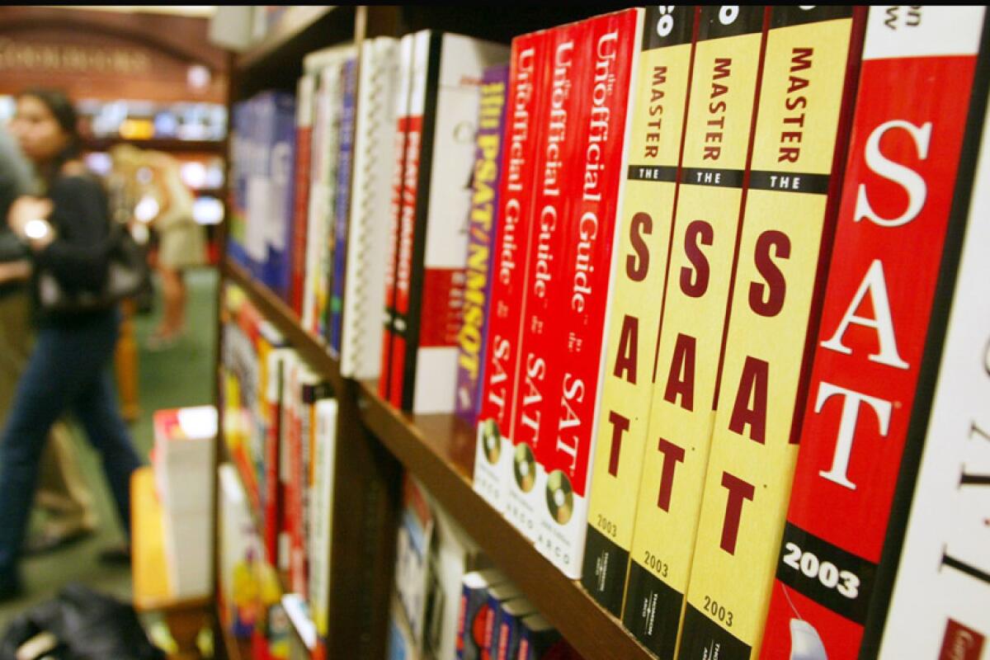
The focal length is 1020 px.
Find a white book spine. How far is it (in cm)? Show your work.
Position in the image: (450, 190)
Endpoints: (429, 412), (459, 35)
Size in the image = √((459 − 429)² + (412 − 35)²) = 378 px
Physical size ≈ 26.4 cm
Distance from the camera = focal length × physical size ÷ size in the image = 1020 × 26.4 ÷ 378 = 71.2 cm
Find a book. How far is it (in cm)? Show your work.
Position in the image: (584, 286)
Endpoints: (556, 563), (615, 13)
Size in the image = √((615 − 556)² + (563 − 13)²) = 553 px
Physical size ≈ 29.5 cm
Distance from the camera = focal length × physical size ÷ size in the image = 1020 × 29.5 ÷ 553 = 54.4 cm
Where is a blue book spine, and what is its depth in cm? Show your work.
Position in the image: (480, 242)
Endpoints: (469, 423), (495, 68)
Size in the image = √((495 − 469)² + (423 − 68)²) = 356 px
Physical size ≈ 24.8 cm
Distance from the camera = focal length × physical size ÷ size in the image = 1020 × 24.8 ÷ 356 = 71.1 cm
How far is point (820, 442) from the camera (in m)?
0.436
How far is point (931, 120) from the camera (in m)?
0.408
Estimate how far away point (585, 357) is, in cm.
54.3
